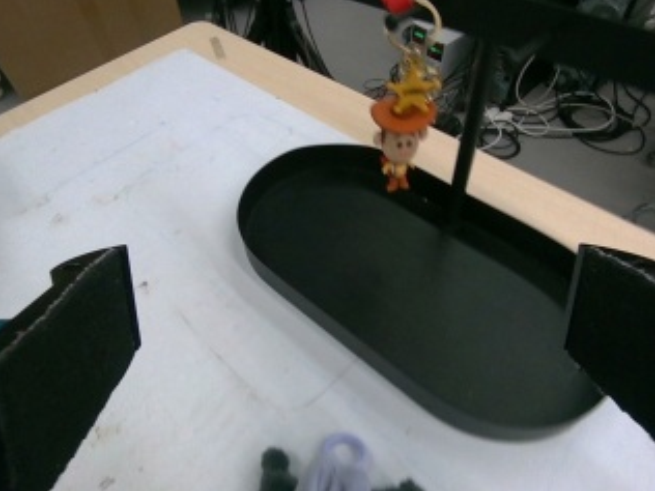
Input: Could you estimate how far the point at (367, 286) is from the camera? No need to be exact. Spell it out.
Output: Thirty-four centimetres
Input: Q: distance between the point at (367, 286) and the point at (461, 394)? No need to be exact. Spell it out.
Output: Ten centimetres
Input: Distance from camera: which is greater, the point at (79, 146) or the point at (36, 75)?
Output: The point at (36, 75)
Input: For my depth test, please say which of the point at (550, 257) and the point at (461, 394) is the farther object.
Output: The point at (550, 257)
Input: Which of the point at (185, 454) and the point at (434, 224) is at the front, depth-wise?
Output: The point at (185, 454)
